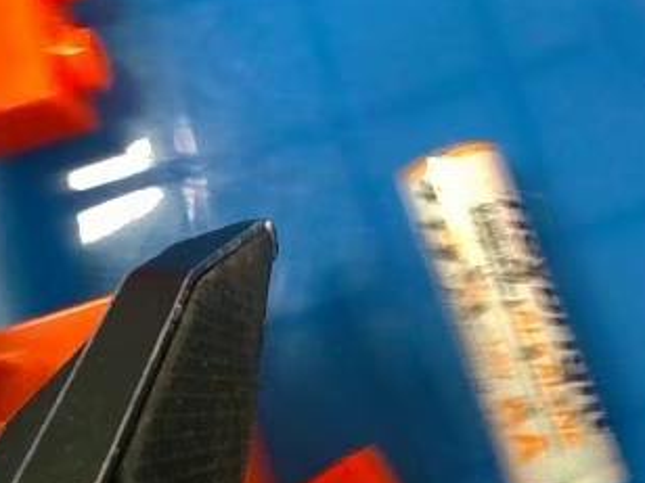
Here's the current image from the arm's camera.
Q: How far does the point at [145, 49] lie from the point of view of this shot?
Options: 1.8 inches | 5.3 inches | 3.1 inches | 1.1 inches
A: 5.3 inches
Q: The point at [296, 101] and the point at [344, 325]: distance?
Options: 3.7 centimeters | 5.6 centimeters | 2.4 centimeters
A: 3.7 centimeters
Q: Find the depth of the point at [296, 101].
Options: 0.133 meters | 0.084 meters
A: 0.133 meters
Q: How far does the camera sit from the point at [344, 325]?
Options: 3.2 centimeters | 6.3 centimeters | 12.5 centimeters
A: 12.5 centimeters
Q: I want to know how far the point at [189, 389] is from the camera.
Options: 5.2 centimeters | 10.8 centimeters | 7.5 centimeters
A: 7.5 centimeters
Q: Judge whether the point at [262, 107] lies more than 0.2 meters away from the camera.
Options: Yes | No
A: No
